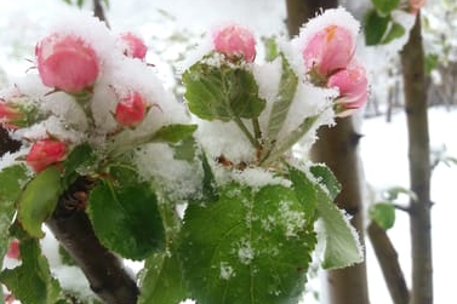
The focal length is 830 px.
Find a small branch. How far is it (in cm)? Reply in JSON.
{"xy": [390, 271], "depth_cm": 74.9}
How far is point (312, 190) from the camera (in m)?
0.245
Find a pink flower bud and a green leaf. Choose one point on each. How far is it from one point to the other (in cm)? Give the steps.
Pink flower bud: pixel (67, 63), depth ≈ 23.6 cm
Green leaf: pixel (247, 261), depth ≈ 23.0 cm
Gap in the image plane ≈ 7.5 cm
Depth gap = 23.6 - 23.0 = 0.6 cm
Distance = √(gap in the image plane² + depth gap²) = √(7.5² + 0.6²) = 7.5 cm
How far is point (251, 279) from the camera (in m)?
0.228
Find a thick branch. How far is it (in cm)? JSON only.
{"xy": [420, 171], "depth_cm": 70.4}
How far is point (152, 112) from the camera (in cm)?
25.6
